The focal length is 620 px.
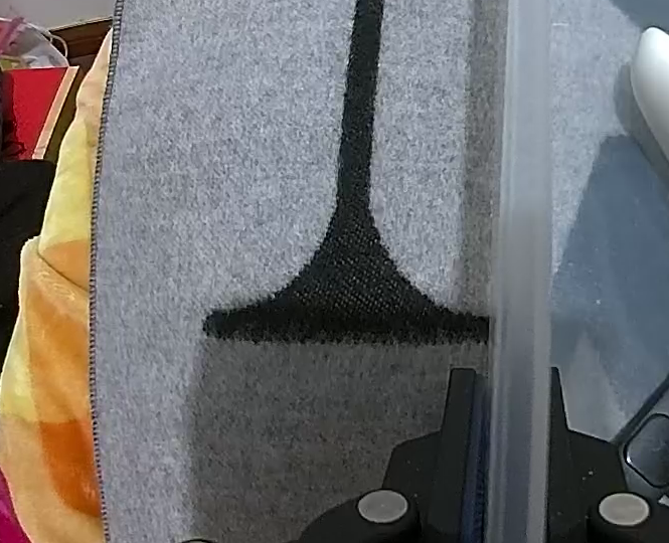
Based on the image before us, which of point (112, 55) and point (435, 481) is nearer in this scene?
point (435, 481)

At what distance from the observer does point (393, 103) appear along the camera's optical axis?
0.15 metres

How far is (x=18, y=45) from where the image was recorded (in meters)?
1.12

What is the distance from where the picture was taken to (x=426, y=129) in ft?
0.49

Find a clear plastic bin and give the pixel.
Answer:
(513,107)

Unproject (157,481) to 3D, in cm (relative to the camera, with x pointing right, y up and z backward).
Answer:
(-4.5, -5.0, -14.0)

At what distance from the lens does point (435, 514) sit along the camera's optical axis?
0.08 meters

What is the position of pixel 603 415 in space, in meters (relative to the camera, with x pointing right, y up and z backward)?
(0.058, -0.033, -0.125)

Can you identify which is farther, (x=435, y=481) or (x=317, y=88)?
(x=317, y=88)

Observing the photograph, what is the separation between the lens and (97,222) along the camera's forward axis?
170mm

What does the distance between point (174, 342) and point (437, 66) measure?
9.7cm

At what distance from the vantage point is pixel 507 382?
7.3 centimetres

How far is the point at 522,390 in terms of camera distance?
71 millimetres

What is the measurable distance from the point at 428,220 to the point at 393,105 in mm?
32

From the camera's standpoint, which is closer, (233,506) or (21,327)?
(233,506)

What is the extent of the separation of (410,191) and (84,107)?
0.25 m

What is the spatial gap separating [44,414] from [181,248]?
0.16 m

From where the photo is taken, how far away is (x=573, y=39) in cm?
15.5
